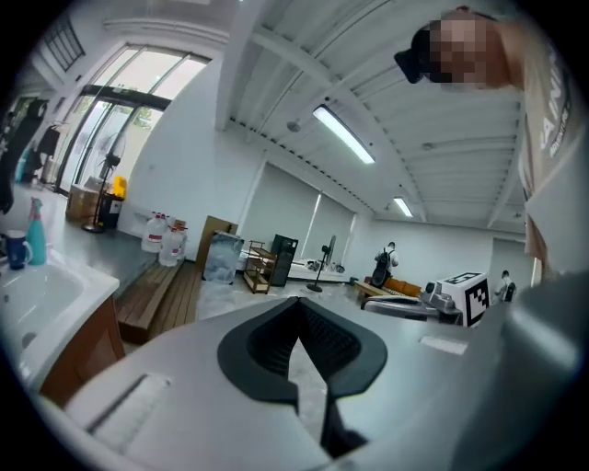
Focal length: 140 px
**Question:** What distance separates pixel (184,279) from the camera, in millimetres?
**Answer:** 1494 millimetres

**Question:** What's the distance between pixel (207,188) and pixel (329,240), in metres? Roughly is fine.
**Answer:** 3.30 metres

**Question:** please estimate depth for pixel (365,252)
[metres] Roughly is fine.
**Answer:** 4.54 metres

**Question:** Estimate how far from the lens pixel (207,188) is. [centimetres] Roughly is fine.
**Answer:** 221 centimetres

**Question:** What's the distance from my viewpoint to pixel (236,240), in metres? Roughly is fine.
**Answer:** 2.09 metres

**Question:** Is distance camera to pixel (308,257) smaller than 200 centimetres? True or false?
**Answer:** False

